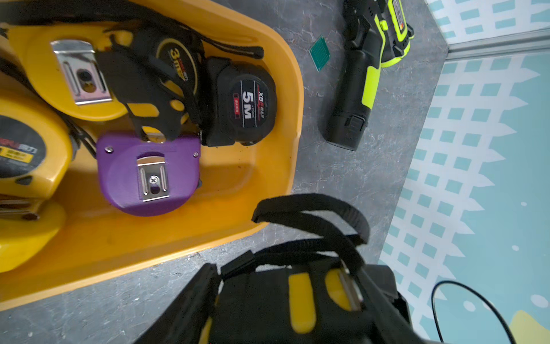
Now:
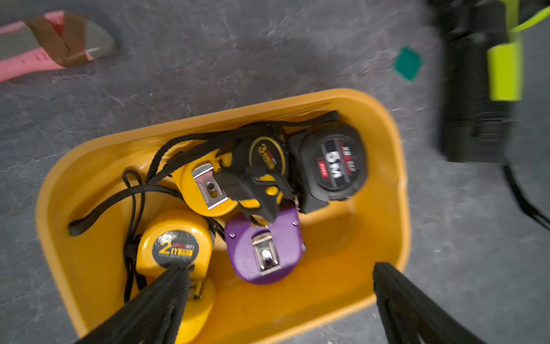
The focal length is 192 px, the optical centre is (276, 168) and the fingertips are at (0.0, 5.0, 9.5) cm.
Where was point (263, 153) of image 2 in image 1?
[175, 59]
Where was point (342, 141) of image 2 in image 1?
[259, 86]
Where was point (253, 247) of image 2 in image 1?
[138, 169]
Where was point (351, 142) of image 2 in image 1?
[267, 90]
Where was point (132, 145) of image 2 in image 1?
out of view
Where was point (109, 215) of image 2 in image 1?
out of view
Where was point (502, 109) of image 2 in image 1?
[364, 112]
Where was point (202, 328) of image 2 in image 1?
[34, 256]
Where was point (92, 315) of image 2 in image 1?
out of view
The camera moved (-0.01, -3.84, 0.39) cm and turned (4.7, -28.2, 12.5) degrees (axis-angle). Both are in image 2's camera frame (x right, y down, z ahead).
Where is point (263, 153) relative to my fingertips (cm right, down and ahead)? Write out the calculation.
Match in image 1: (175, 59)
Lens distortion: small, but non-square pixels can throw off triangulation
Estimated depth: about 14.9 cm
Right of the camera = (x - centre x) * depth / focal length = (263 - 276) * 14.9 / 192 = -1.0 cm
Down from the camera = (y - centre y) * depth / focal length = (153 - 168) * 14.9 / 192 = -1.2 cm
From the fingertips = (right, down, depth) - fingertips = (-1.0, -1.2, 14.9) - (0.0, 5.0, 9.5) = (-1.0, -6.2, 5.4) cm
Is that point where the fingertips would close? no
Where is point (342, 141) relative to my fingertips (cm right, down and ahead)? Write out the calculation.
Match in image 1: (259, 86)
Lens distortion: small
Corrected for the turn = (259, 86) rotated by (-4.7, 28.2, -12.5) degrees = (339, 95)
Parallax in y = 95 - 141 = -46 px
Pixels from centre = 95 - 168 = -73 px
Depth = (focal length * move down - pixels from centre * move ahead) / parallax = (192 * (-3.84) - (-73) * 0.39) / (-46) = (-737.28 - (-28.47)) / (-46) = -708.81 / (-46) = 15.4 cm
Right of the camera: about 5.3 cm
Down from the camera: about -2.0 cm
From the fingertips = (right, down, depth) - fingertips = (5.3, -2.0, 15.4) - (0.0, 5.0, 9.5) = (5.3, -7.0, 5.9) cm
Is that point where the fingertips would close? no
